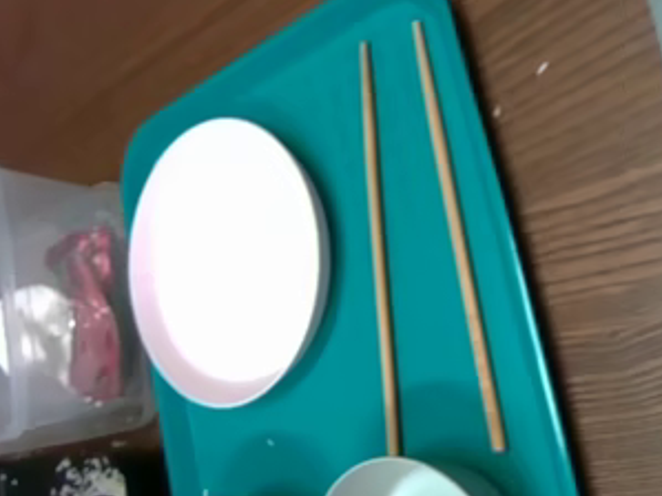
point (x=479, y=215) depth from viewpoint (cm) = 38
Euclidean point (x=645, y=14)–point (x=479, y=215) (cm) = 13
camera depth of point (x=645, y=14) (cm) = 32
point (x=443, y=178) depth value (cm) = 39
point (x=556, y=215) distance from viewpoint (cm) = 35
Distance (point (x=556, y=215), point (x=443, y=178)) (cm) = 7
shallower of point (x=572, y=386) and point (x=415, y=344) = point (x=572, y=386)
